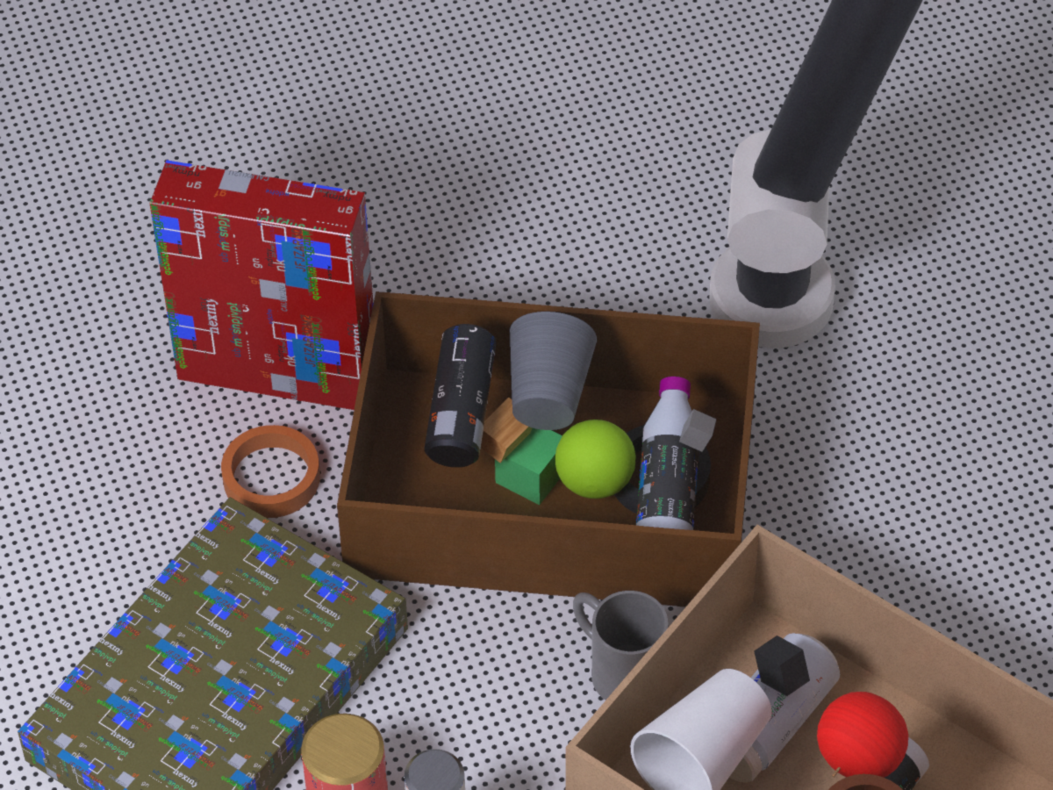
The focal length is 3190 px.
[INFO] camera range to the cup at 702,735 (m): 2.8
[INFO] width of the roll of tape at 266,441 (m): 0.1
